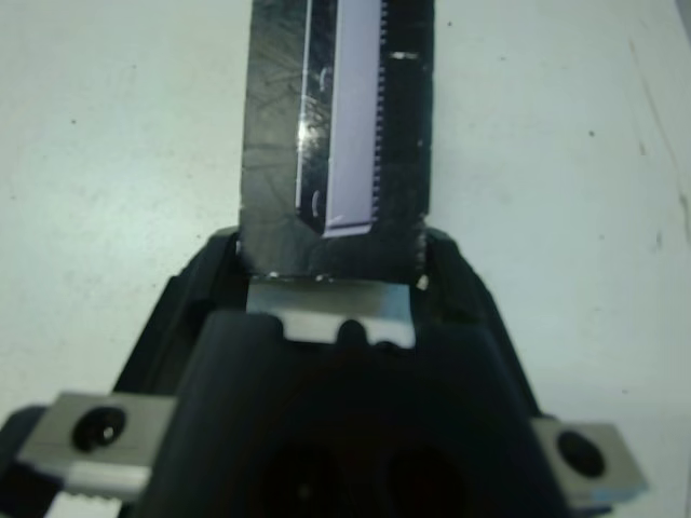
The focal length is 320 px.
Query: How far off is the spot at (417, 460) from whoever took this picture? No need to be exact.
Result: 4 centimeters
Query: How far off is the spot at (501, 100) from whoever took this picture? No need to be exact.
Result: 16 centimeters
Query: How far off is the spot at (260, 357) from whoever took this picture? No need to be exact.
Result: 5 centimeters
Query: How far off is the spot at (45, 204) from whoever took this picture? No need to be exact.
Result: 12 centimeters
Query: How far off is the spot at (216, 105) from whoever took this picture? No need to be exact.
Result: 14 centimeters
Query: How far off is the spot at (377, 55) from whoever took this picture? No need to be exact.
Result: 10 centimeters
